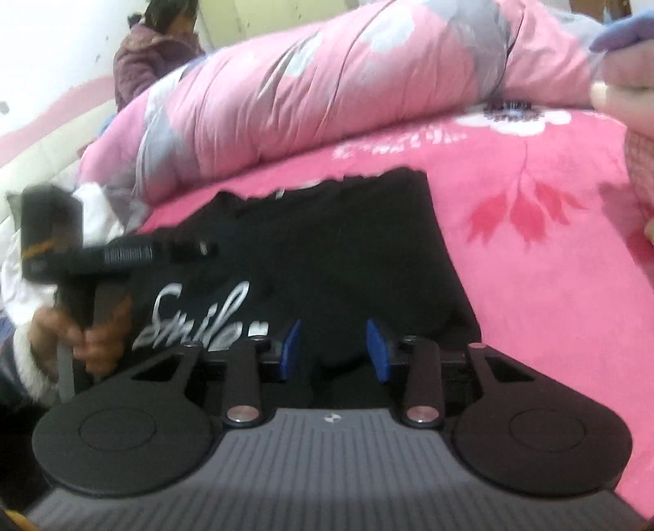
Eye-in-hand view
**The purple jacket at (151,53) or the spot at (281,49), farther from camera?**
the purple jacket at (151,53)

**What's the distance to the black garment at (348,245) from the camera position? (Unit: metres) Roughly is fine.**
approx. 0.27 m

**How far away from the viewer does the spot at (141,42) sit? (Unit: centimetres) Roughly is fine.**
approx. 63 cm

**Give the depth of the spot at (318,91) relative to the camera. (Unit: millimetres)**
approx. 434 mm

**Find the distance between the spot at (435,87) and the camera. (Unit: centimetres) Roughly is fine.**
approx. 43 cm

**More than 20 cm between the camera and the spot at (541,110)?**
yes

